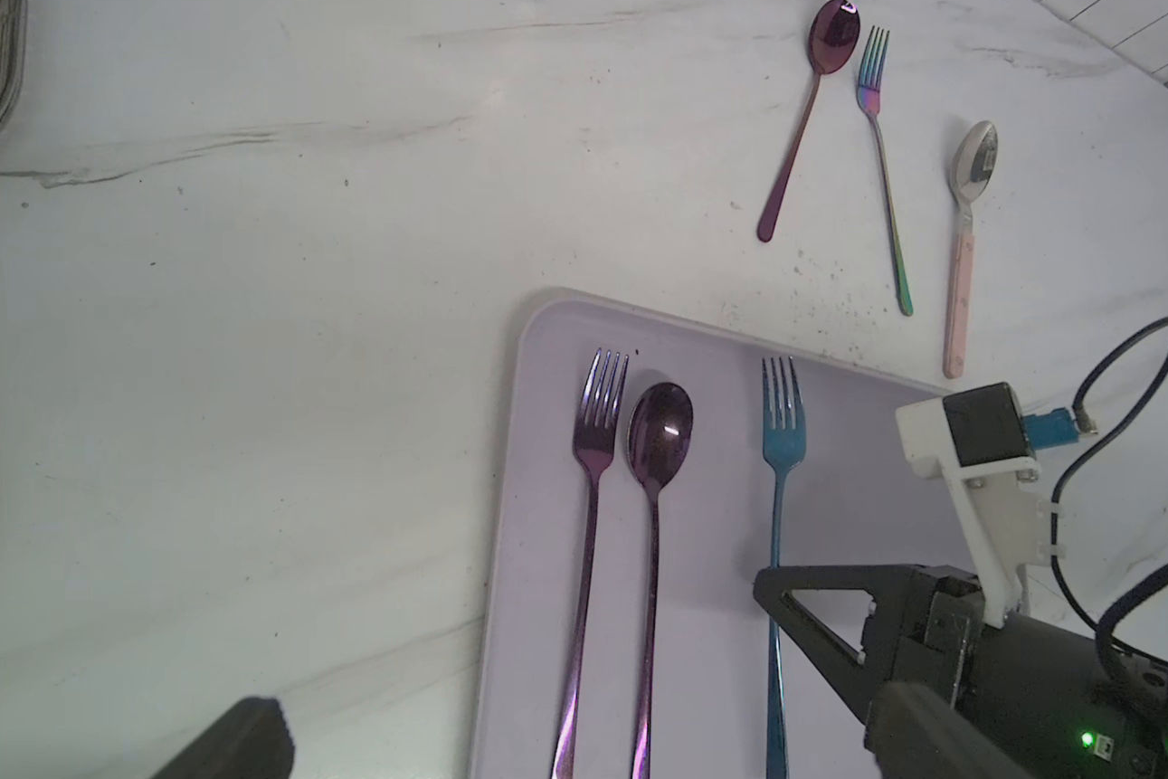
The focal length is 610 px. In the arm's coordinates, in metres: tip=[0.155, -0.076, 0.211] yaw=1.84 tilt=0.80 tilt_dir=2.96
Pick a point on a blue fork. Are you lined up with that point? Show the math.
Blue fork: at (784, 413)
Where the gripper would land if it went straight down: (364, 588)
Gap right in the picture ~ 0.245 m
Gap up in the picture ~ 0.089 m
Picture right, in the arm's axes = (cos(yaw), sin(yaw)) = (cos(1.84), sin(1.84)) = (-0.266, 0.964)
Picture up, in the arm's axes = (-sin(yaw), cos(yaw)) = (-0.964, -0.266)
Move = gap right * picture right + gap up * picture up = 0.245 * (-0.266, 0.964) + 0.089 * (-0.964, -0.266) = (-0.151, 0.213) m
Goal = tip + move = (0.155, -0.076) + (-0.151, 0.213) = (0.004, 0.137) m
Distance to move = sqrt((-0.151)**2 + 0.213**2) = 0.261 m
Lined up (within 0.02 m)? 0.261 >= 0.02, so no
